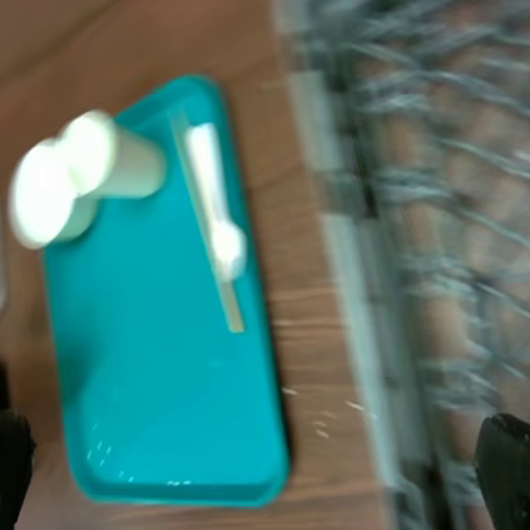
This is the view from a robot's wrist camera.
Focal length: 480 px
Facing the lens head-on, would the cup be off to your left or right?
Right
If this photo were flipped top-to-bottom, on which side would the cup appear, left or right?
Left
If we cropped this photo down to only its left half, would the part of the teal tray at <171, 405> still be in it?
Yes
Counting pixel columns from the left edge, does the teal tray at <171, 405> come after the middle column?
No
